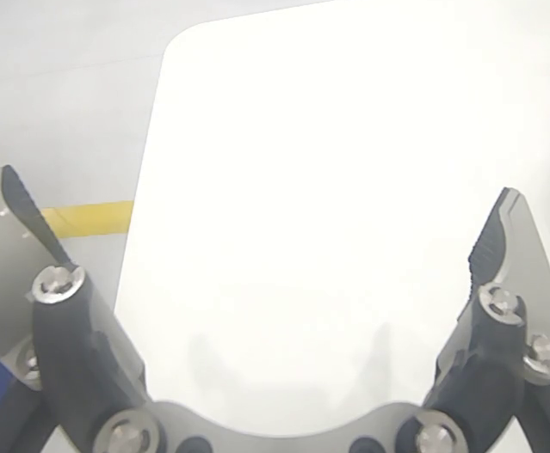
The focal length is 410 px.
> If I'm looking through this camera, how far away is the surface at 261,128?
15.6in
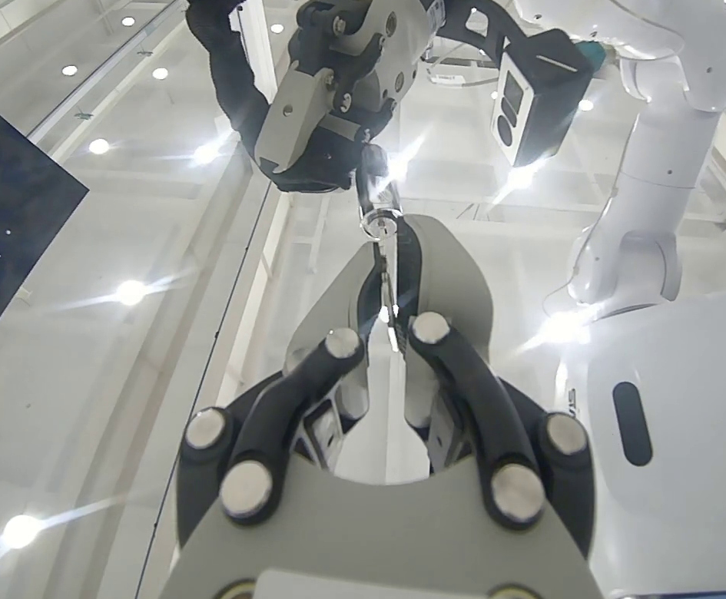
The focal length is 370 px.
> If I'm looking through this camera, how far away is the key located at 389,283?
4.4in
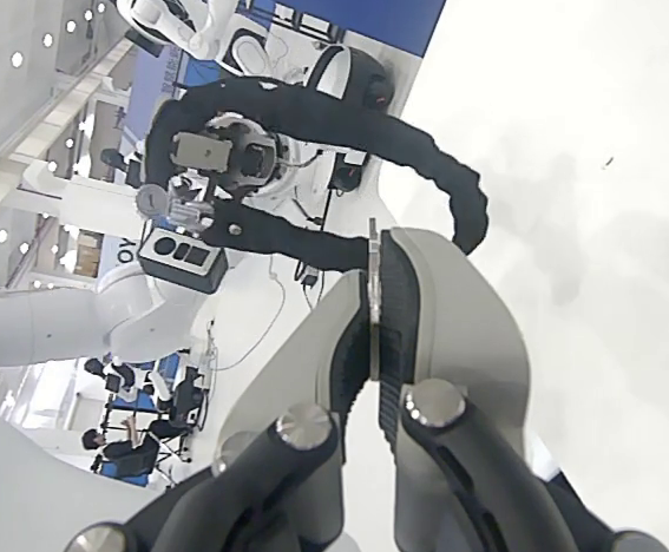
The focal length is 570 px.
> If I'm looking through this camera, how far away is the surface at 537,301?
18.4in
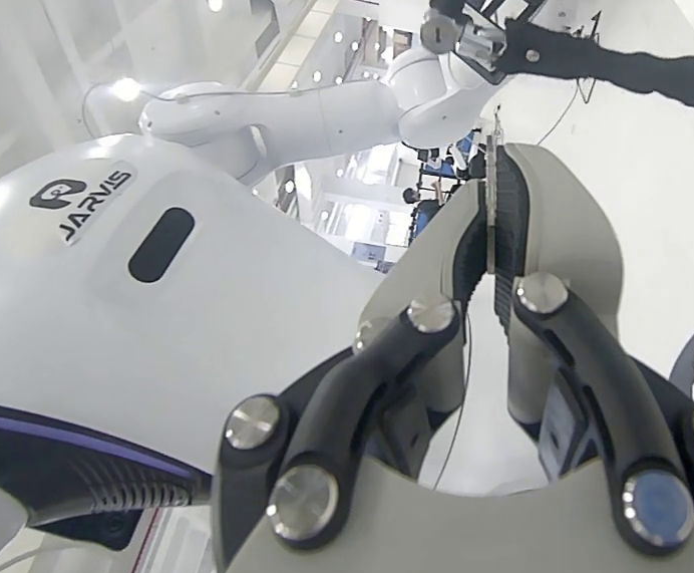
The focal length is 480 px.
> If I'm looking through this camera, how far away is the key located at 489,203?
4.2in
